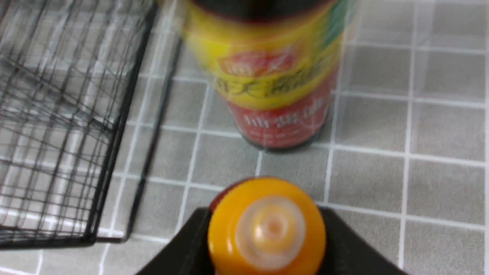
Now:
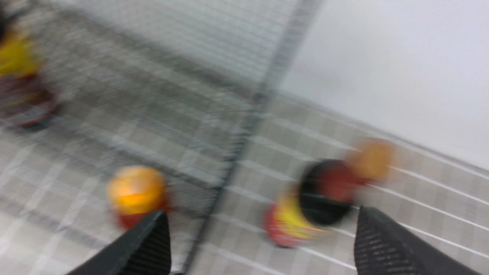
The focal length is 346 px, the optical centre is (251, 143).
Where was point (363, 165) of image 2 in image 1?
out of view
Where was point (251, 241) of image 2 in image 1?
[219, 162]
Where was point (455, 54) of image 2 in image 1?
out of view
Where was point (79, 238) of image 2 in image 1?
out of view
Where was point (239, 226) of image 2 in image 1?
[196, 143]
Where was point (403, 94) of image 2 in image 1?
out of view
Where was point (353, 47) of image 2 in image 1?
out of view
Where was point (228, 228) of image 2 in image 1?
[179, 150]
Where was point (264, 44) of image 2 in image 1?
out of view
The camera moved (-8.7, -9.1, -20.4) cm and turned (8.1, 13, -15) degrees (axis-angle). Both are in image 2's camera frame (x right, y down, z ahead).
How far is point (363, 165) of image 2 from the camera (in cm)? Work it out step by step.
In image 1: out of view, so can't triangulate
Depth by eye ≈ 23.2 cm
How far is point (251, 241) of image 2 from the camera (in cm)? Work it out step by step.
In image 1: (219, 162)
Lens distortion: small
Without the rotation = (219, 162) rotated by (-8.1, -13, 15) degrees = (125, 193)
Disparity in x = 125 - 251 = -126 px
Pixels from centre = 125 - 251 = -126 px
Depth = (focal length * move right - pixels from centre * move ahead) / disparity = (346 * (-8.7) - (-126) * (-20.4)) / (-126) = (-3010.2 - 2570.4) / (-126) = -5580.6 / (-126) = 44.3 cm
